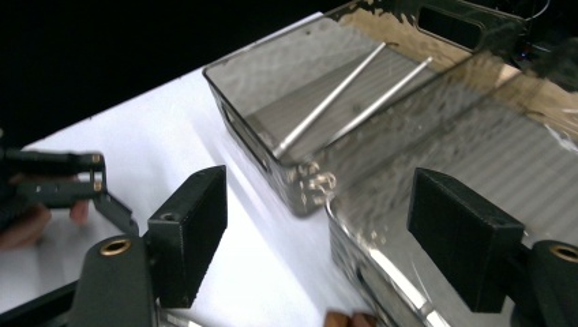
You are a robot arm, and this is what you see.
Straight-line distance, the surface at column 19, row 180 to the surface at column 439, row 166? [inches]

Straight line: 12.5 in.

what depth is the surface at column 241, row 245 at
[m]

0.246 m.

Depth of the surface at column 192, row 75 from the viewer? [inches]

About 16.4 in from the camera.

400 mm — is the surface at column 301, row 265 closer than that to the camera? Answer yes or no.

Yes

